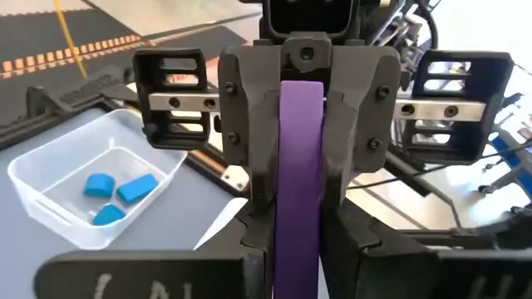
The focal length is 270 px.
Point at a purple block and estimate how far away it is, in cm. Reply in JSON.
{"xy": [299, 167], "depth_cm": 8.9}
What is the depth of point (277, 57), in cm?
11.9
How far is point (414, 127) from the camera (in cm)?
14.4
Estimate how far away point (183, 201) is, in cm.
46.3
